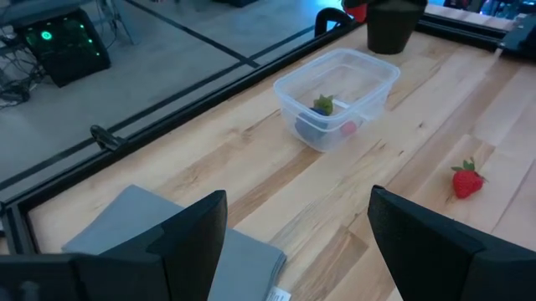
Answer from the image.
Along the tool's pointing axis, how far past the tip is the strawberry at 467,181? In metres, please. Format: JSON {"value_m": 0.208}
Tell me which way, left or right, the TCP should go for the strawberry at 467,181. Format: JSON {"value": "right"}
